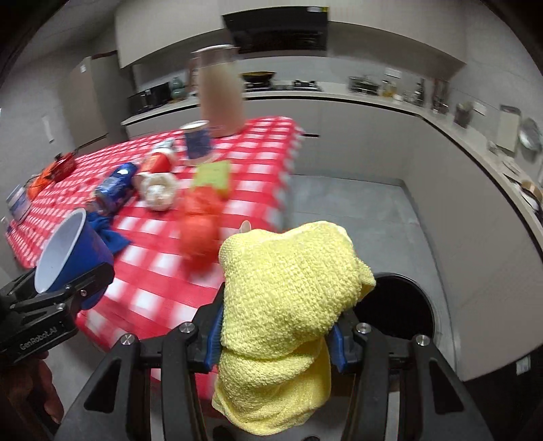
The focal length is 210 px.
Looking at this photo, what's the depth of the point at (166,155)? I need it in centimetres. roughly 34.1 centimetres
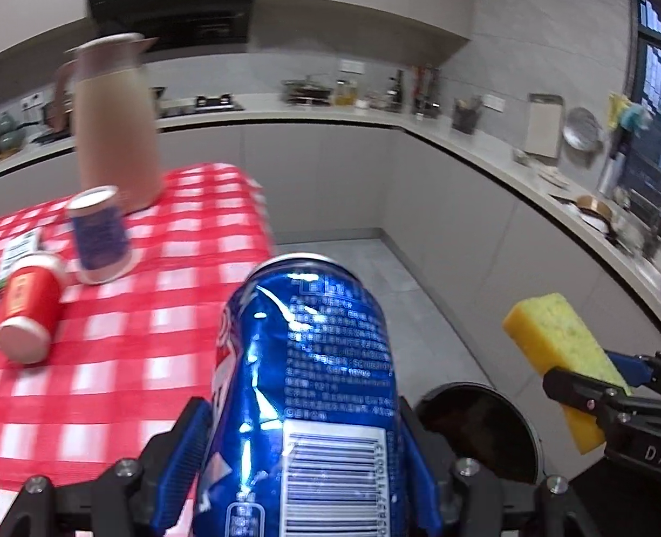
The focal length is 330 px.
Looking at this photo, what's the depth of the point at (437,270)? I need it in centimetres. roughly 164.4 centimetres
